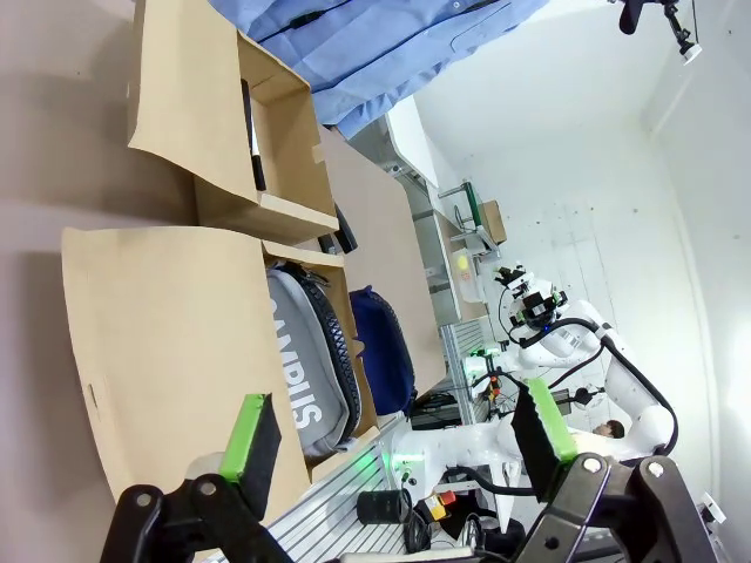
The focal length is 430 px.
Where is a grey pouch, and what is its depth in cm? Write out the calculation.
Pixel: (322, 381)
Edge pixels: (291, 263), (337, 449)
Span in pixels = sqrt((337 - 291)^2 + (449 - 263)^2) = 192 px
Physical span: about 20.9 cm
Depth = focal length * physical span / span in pixels = 430 * 20.9 / 192 = 46.8 cm
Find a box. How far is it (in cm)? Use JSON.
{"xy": [185, 114], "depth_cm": 28.5}
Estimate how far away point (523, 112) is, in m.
2.760
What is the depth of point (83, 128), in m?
0.307
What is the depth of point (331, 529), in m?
0.734
